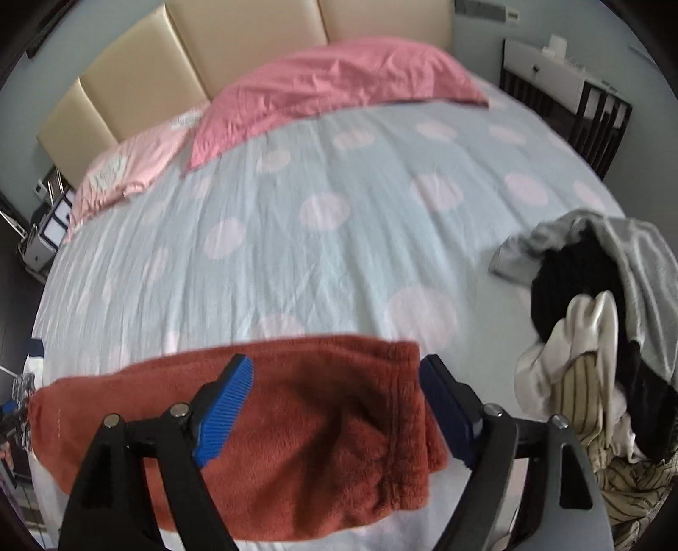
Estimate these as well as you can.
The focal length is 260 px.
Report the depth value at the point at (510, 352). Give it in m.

Approximately 0.198m.

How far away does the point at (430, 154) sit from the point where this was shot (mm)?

Approximately 339mm.

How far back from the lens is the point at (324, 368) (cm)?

Approximately 19.2cm.

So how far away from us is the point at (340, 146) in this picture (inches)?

Approximately 15.3in.

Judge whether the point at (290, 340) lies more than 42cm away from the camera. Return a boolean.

False

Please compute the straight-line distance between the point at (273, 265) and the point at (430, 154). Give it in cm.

Approximately 27.9cm.

